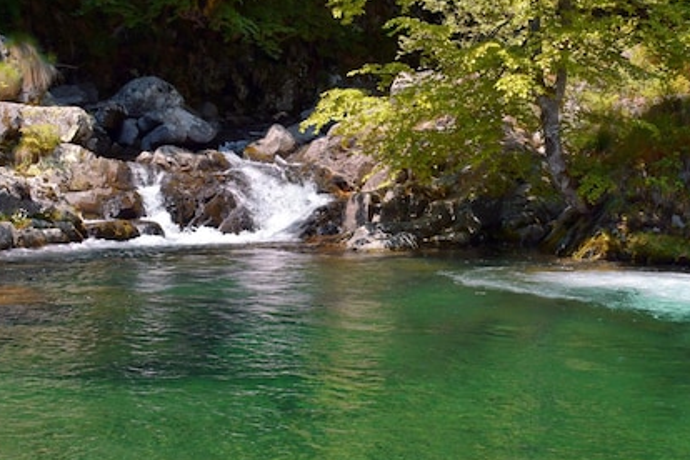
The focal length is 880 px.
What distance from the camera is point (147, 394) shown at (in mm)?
7710

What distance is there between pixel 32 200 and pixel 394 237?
26.2 ft

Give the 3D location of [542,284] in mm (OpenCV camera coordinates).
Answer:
(3042, 834, 13476)

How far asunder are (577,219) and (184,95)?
19.2m

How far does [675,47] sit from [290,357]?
10.6m

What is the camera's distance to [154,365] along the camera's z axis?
8738 mm

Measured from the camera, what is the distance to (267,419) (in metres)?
7.03

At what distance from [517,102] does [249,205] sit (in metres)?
7.91

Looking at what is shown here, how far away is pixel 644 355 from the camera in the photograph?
9.01 m

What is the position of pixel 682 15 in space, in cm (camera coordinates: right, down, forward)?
(627, -398, 1619)

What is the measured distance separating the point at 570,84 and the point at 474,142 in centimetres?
272

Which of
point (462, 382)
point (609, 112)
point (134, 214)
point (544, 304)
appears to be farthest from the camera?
point (134, 214)

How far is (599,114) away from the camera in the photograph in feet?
59.4

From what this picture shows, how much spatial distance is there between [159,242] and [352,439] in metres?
14.1

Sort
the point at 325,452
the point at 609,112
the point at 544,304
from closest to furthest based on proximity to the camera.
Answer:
1. the point at 325,452
2. the point at 544,304
3. the point at 609,112

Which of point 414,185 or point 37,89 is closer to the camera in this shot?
point 414,185

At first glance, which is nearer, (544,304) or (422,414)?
(422,414)

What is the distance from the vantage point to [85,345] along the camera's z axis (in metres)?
9.61

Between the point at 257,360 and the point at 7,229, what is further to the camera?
the point at 7,229

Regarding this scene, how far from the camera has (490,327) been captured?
34.2 feet

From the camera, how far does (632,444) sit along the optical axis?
6.40m

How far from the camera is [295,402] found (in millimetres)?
7483

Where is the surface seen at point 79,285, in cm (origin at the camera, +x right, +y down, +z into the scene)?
(-409, 86, 1367)
